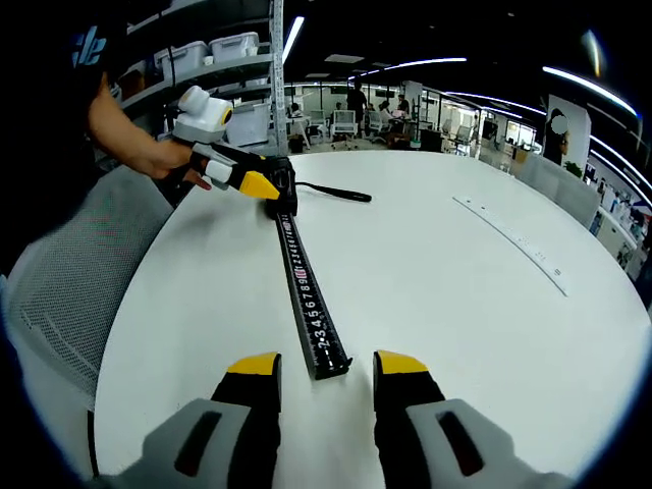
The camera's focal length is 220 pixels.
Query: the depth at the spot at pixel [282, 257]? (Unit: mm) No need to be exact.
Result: 239 mm
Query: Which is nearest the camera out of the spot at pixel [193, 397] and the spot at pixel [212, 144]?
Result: the spot at pixel [193, 397]
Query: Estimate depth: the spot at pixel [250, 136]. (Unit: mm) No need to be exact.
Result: 1092 mm
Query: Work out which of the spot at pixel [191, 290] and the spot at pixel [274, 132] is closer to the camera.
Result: the spot at pixel [191, 290]
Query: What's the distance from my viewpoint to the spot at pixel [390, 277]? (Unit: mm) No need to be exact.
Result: 210 mm
